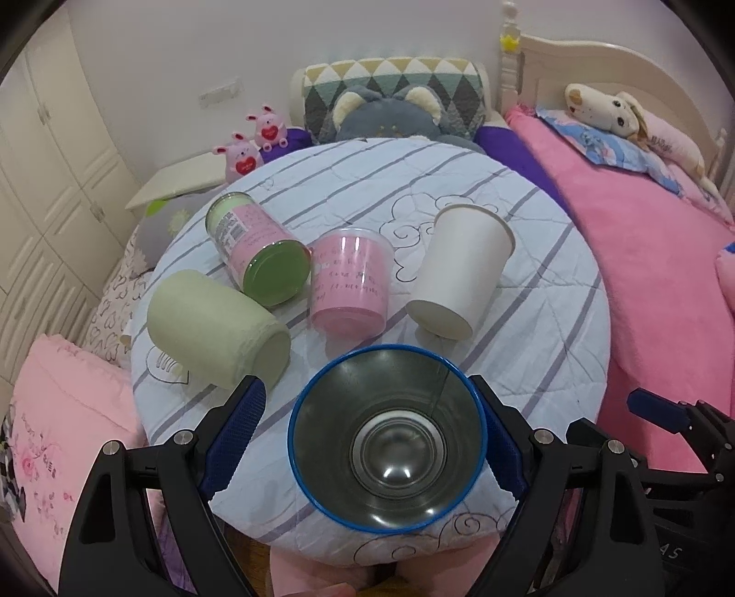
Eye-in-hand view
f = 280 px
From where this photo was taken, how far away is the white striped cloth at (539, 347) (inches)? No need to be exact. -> The white striped cloth at (539, 347) appears at a camera distance of 8 in.
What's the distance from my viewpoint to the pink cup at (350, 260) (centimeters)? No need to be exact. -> The pink cup at (350, 260) lies at roughly 20 cm from the camera.
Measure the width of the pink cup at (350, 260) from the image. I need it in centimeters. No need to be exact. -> The pink cup at (350, 260) is roughly 6 cm across.
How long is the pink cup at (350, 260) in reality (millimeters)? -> Along its longest axis, the pink cup at (350, 260) measures 83 mm.
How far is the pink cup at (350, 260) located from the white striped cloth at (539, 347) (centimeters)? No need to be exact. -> The 3D distance between the pink cup at (350, 260) and the white striped cloth at (539, 347) comes to 16 cm.
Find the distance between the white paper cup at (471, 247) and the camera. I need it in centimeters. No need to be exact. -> From the viewpoint of this photo, the white paper cup at (471, 247) is 19 cm away.
